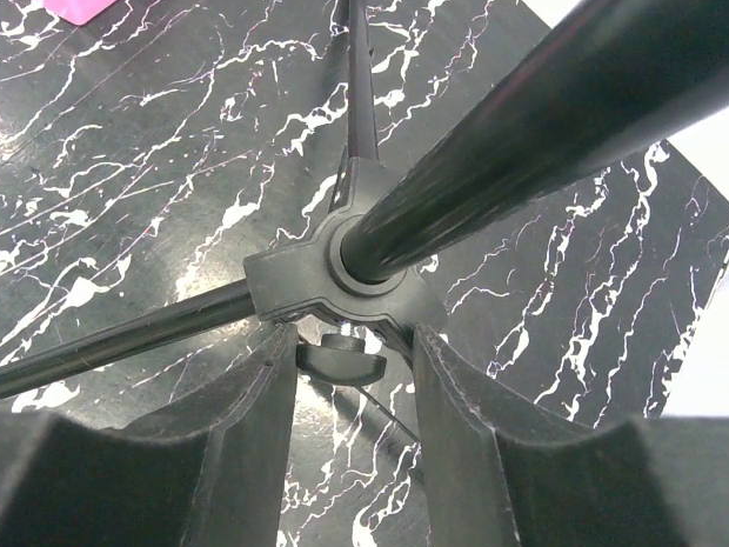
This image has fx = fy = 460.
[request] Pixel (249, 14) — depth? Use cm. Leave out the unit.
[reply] 35.4
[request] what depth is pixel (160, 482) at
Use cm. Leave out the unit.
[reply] 4.8
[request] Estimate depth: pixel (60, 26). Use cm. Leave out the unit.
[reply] 30.9
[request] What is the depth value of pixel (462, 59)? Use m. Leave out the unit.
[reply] 0.409
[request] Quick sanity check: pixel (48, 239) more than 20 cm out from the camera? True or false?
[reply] True
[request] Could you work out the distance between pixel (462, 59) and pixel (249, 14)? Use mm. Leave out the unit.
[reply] 185
